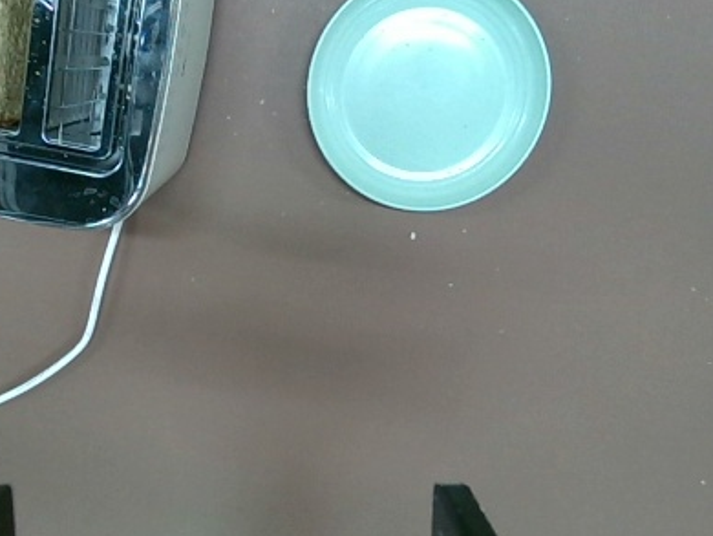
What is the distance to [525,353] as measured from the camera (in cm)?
68.6

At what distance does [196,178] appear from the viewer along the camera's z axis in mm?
614

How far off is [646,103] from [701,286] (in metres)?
0.177

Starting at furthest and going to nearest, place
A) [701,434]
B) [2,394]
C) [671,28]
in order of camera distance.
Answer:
[701,434], [2,394], [671,28]

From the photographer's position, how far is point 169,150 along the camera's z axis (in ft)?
1.657

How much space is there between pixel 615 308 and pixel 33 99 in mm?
527

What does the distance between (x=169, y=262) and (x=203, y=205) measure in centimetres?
6.3

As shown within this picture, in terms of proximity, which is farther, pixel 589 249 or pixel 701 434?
pixel 701 434

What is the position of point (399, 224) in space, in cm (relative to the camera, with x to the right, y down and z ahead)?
(3.6, -4.0, 64.0)

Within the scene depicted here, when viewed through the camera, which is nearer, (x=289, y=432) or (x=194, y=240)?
(x=194, y=240)

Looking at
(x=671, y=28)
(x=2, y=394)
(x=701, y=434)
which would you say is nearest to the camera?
(x=671, y=28)

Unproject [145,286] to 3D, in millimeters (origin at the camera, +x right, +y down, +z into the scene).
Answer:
(-196, 17, 639)

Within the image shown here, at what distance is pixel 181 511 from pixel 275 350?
0.658 ft

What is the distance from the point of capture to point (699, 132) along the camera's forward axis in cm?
63.8

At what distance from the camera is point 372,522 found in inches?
28.69

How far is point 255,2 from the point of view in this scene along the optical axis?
57.5cm

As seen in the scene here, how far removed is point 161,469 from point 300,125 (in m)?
0.365

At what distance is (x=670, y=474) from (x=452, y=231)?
330 mm

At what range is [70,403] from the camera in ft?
2.190

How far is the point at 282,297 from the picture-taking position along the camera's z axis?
0.652 metres

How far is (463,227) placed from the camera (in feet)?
2.119

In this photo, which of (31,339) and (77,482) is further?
(77,482)

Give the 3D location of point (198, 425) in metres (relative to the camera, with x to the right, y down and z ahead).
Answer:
(-0.155, 0.153, 0.684)
